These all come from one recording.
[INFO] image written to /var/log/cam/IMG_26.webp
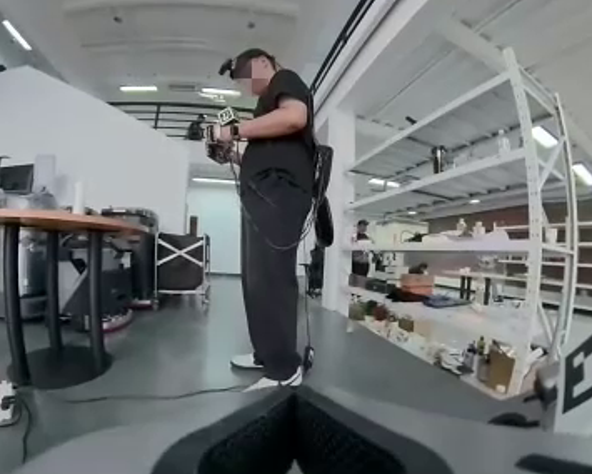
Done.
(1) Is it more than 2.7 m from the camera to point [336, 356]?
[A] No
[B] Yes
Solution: A
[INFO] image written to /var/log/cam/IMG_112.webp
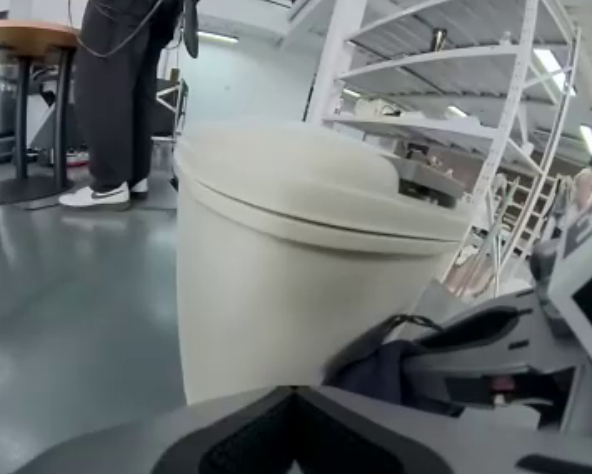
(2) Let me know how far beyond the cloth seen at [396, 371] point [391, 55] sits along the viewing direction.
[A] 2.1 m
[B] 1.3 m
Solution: A
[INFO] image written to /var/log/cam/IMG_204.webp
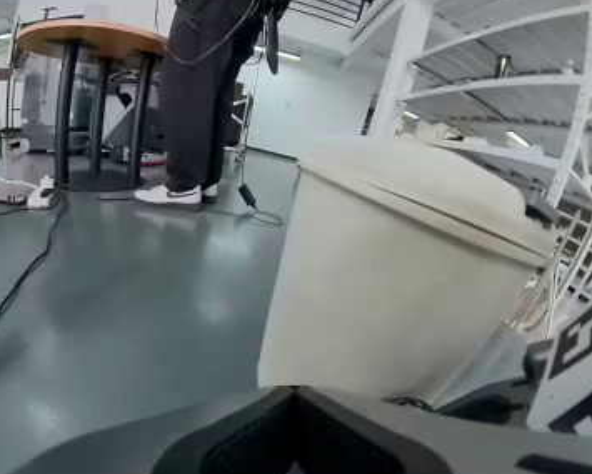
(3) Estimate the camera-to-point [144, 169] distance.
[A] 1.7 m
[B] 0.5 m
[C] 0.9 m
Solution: A
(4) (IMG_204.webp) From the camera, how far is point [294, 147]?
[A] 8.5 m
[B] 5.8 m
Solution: B
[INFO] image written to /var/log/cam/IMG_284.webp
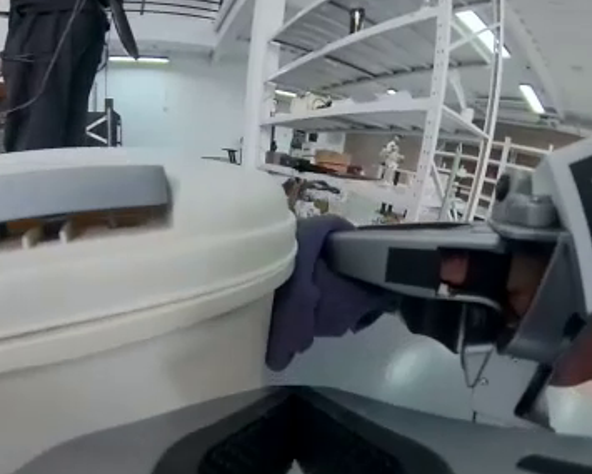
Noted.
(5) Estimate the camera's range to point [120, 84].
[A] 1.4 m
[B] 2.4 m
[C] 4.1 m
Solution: C
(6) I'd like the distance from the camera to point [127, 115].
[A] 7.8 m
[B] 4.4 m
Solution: B
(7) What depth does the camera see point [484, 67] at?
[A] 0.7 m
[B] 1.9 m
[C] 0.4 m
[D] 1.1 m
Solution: D
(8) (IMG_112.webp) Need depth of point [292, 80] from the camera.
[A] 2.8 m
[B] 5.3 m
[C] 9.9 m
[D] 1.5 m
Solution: B
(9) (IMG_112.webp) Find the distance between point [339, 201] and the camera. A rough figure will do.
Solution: 0.1 m
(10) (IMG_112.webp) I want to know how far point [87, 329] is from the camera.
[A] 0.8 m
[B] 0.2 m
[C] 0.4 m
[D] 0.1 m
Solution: C
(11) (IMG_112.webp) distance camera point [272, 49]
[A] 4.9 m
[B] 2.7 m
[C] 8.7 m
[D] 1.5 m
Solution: A
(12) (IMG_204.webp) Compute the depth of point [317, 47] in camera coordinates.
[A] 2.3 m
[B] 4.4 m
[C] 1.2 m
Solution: B
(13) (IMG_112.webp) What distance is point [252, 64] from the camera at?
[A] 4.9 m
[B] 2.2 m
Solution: A
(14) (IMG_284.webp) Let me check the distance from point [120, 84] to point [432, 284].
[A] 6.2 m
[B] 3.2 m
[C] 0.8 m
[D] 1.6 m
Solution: A
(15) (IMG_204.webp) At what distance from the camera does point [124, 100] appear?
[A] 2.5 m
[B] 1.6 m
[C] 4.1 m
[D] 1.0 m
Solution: B
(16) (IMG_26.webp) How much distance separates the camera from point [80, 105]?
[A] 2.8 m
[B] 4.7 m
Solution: A
